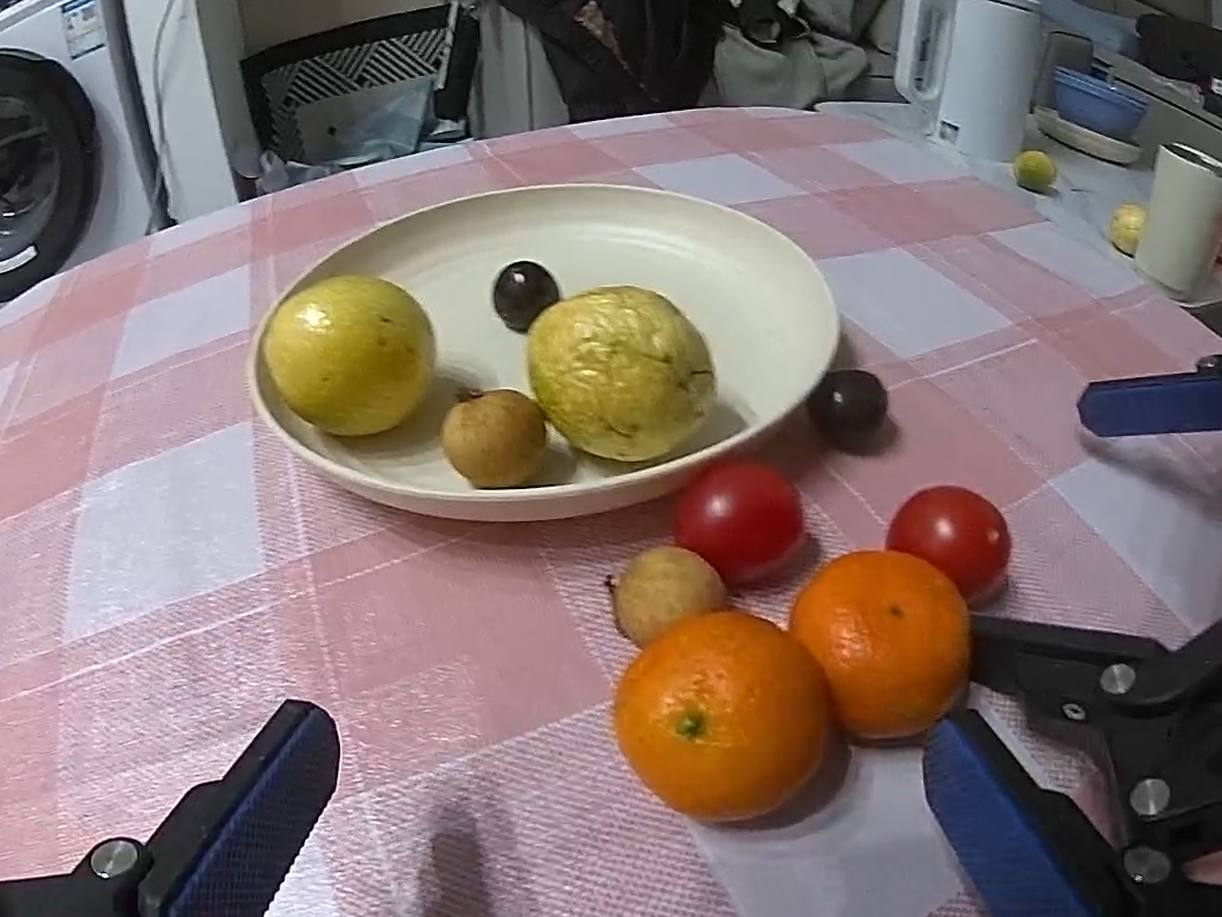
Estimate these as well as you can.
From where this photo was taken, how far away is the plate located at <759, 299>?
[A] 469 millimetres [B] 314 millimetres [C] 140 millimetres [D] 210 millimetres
B
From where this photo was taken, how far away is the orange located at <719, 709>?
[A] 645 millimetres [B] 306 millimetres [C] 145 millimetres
C
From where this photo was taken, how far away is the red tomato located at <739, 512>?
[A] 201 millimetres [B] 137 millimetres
A
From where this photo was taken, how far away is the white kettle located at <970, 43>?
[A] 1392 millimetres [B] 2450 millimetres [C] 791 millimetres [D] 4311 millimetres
C
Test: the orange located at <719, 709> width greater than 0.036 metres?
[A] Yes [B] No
A
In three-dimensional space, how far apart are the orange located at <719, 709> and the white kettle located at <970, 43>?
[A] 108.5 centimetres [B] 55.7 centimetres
A
